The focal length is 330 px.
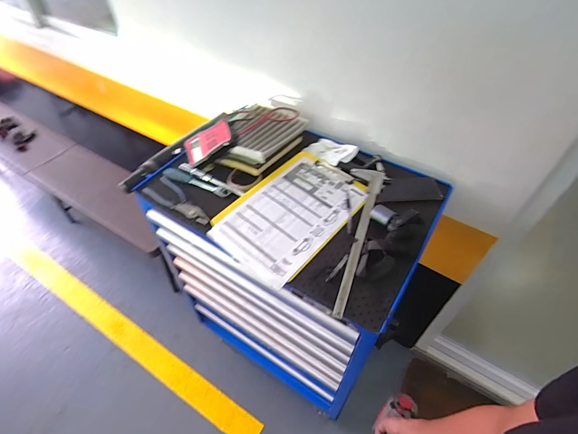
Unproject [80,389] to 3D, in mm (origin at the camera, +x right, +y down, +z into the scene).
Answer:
(-892, 737, 1432)

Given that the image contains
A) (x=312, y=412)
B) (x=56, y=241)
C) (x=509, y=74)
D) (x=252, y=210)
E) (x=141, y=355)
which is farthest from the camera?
(x=56, y=241)

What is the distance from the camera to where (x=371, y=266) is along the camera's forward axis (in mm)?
660

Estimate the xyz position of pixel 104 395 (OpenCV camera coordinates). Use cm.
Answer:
(-77.8, 75.3, 141.4)

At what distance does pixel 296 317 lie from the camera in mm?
808

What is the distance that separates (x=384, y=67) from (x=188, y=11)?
0.580m

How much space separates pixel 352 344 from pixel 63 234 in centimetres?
188.0

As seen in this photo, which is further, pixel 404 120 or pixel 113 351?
pixel 113 351

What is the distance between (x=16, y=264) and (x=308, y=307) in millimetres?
1806

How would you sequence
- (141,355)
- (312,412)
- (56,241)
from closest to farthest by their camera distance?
(312,412) → (141,355) → (56,241)

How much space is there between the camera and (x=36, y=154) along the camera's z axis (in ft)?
5.660

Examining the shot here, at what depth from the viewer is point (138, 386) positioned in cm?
141.9

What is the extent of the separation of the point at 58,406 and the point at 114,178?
1.042 meters

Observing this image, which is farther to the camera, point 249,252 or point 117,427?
point 117,427

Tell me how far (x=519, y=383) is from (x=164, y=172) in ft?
4.897

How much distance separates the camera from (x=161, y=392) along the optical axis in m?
1.405

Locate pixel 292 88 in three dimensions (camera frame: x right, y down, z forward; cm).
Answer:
(0.9, -35.9, 93.3)

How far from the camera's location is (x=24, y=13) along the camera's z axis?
1.464m

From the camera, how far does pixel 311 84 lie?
2.924 feet

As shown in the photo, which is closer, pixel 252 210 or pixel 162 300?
pixel 252 210

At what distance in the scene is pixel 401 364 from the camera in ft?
4.637

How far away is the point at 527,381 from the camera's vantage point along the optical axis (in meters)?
1.283

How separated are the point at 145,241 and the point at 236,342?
551mm
